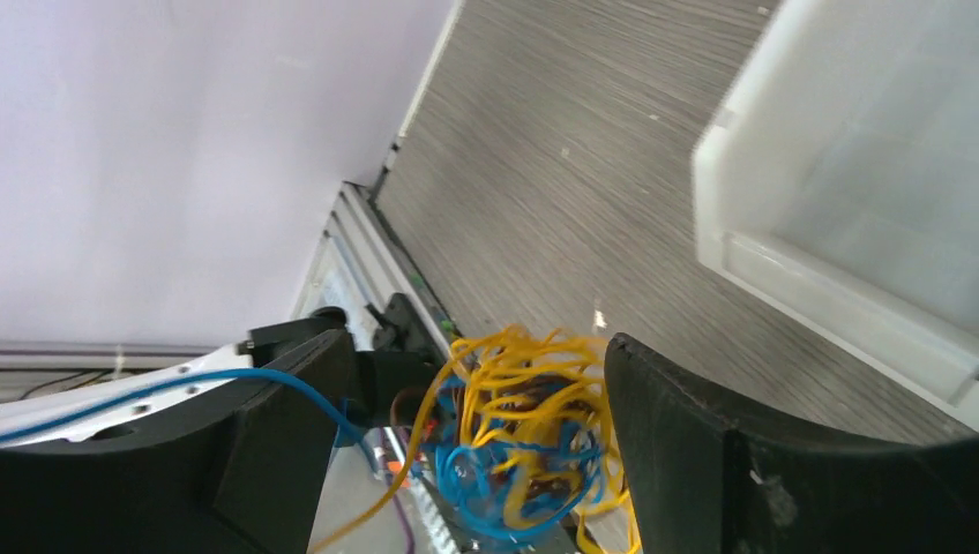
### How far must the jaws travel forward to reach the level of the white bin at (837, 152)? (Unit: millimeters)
The white bin at (837, 152) is 105 millimeters ahead.

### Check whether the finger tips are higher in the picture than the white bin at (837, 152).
No.

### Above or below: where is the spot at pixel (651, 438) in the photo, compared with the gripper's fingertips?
The spot at pixel (651, 438) appears below the gripper's fingertips in the photo.

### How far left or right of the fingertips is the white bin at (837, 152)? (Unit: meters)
Estimate: 0.163 meters right.

